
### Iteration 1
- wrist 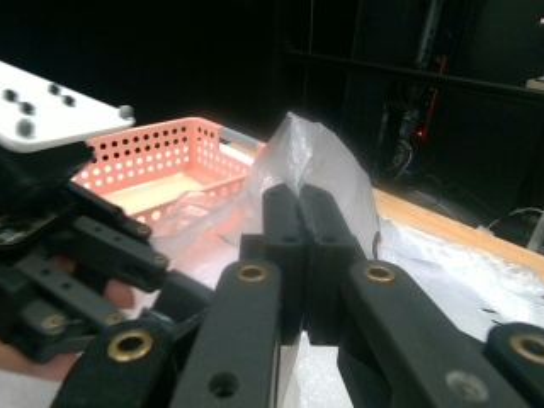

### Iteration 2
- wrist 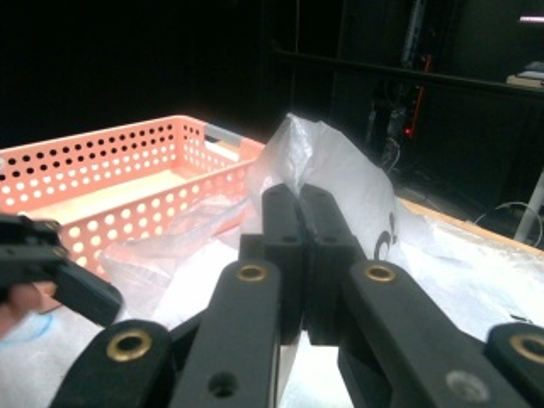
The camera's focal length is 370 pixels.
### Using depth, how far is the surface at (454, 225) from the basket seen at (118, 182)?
45.8 cm

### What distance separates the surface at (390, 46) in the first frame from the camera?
152.2 cm

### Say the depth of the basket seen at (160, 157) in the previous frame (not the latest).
52.6 cm

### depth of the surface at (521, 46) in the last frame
159.2 cm

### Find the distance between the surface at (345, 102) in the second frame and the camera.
159.4 cm

